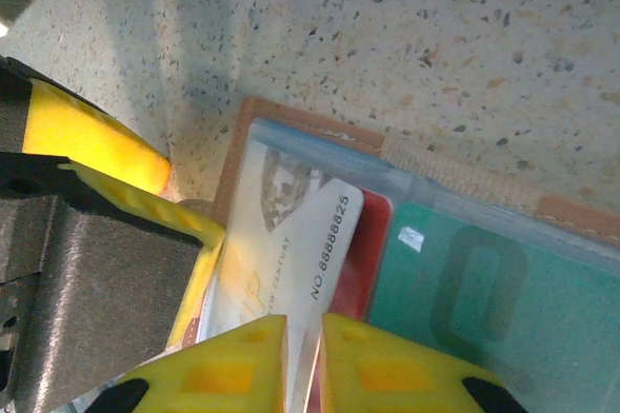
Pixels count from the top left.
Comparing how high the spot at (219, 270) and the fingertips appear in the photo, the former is higher.
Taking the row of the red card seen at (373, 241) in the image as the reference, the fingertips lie below it.
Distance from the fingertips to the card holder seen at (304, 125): 6.2 centimetres.
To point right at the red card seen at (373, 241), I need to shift 1.9 centimetres right and 1.1 centimetres up.
